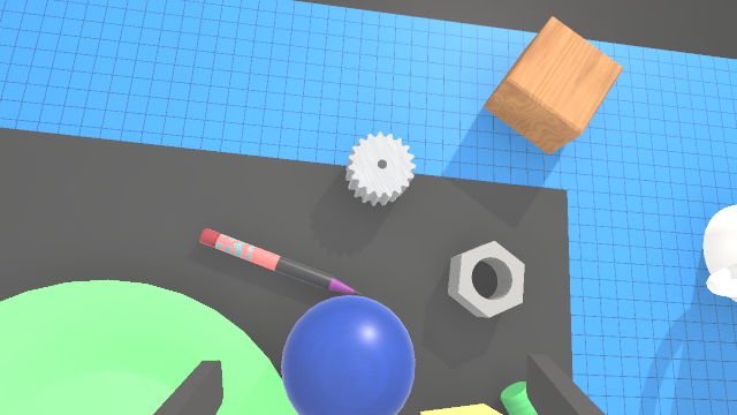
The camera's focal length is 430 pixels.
1. Where does the block near (554, 88) sit, left or right, with respect to the gripper? Tell me briefly.
The block near (554, 88)? right.
2. If the hand keeps moving straight where it points, how far until the fingertips are level with the block near (554, 88)? Tell me briefly.
Around 14.8 centimetres to go.
3. What left-right and up-down translation of the end effector aligns it with the gear, leaving depth alone? Tell me briefly.
Just 0.4 centimetres to the right and 5.1 centimetres up.
4. How big is the sideways gap from the hand to pixel (517, 285), and which way? Answer in a sentence.
My estimate is 8.5 centimetres to the right.
5. To get my fingers lined up with the ball, which way and how far do I move sideways? Tell me briefly.
From here, 1.1 centimetres to the left.
6. What is the depth gap between the gripper fingertips and the ball, along the approach direction only? Tell me briefly.
5.7 centimetres or so.
7. Tell me the along-axis distance from the gripper's tips to the nut. Tell me briefly.
About 13.5 centimetres.
8. What's the remaining forward stroke to the pen near (273, 262)? Answer in a sentence.
That'd be 12.2 centimetres.
